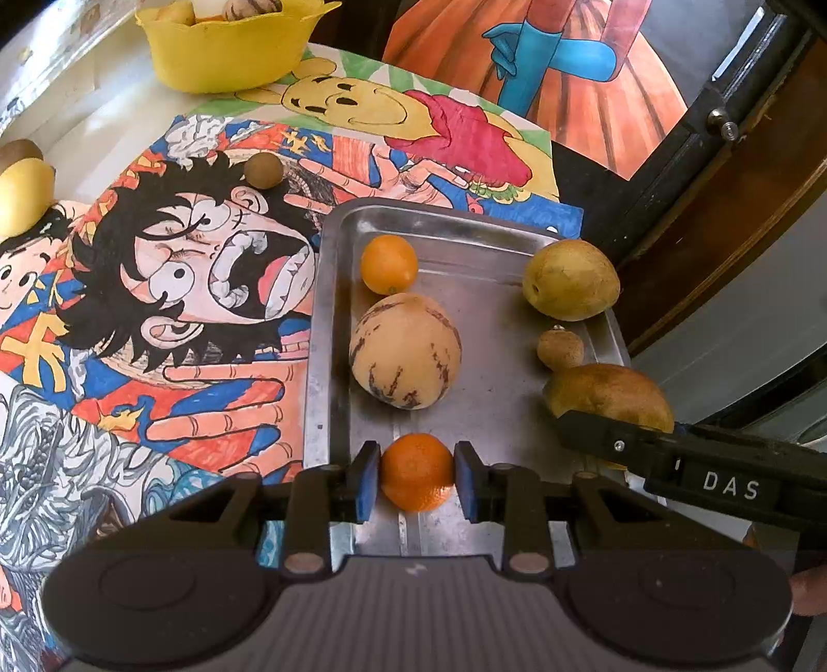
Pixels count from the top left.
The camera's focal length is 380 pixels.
To separate the small brown fruit at (561, 348) from the large yellow fruit at (406, 348) by inserting the gripper between them, on which side of the large yellow fruit at (406, 348) does it enter in the image, right or left?
Answer:
right
In the camera image, which way should you move to go from the small brown fruit at (561, 348) toward the large yellow fruit at (406, 348), left or right?
Answer:
left
